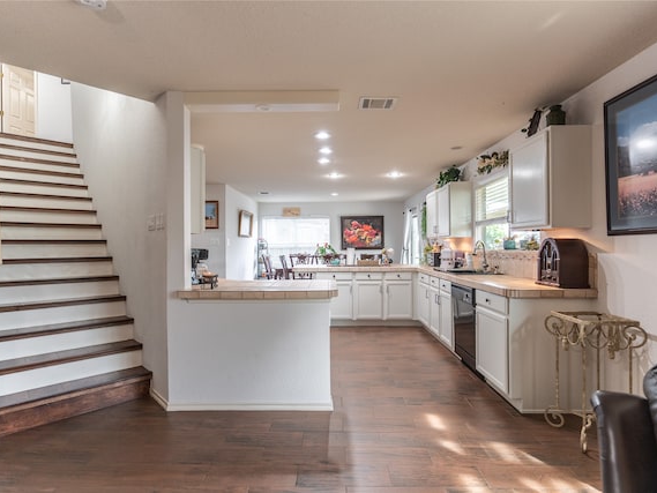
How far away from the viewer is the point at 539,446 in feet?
7.29

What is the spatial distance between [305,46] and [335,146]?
6.95 ft

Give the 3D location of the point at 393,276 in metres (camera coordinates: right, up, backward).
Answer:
(0.92, -0.43, -5.40)

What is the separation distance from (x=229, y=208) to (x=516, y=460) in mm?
6055

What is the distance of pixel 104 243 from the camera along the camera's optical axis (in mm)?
3926

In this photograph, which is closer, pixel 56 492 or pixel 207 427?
pixel 56 492

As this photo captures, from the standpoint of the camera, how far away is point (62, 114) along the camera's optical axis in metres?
5.63

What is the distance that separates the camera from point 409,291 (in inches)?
212

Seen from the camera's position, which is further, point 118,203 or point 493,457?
point 118,203

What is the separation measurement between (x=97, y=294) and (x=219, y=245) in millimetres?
3500

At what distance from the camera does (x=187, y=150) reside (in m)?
2.77

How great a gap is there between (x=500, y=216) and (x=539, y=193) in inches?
56.9

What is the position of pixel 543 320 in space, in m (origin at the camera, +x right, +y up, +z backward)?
(1.51, -0.52, -2.67)

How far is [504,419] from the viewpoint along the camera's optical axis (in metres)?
2.55

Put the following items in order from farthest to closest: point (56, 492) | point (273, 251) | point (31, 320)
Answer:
1. point (273, 251)
2. point (31, 320)
3. point (56, 492)

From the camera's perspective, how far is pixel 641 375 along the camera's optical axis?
2251 mm

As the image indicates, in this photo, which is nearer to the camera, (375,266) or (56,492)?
(56,492)

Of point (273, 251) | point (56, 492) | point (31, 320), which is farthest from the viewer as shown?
point (273, 251)

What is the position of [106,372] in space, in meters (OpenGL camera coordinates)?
(-1.70, -0.96, -2.93)

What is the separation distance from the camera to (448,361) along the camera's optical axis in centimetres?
381

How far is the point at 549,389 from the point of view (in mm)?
2652

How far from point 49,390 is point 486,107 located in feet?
12.4

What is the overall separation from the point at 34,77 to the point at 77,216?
10.1 ft
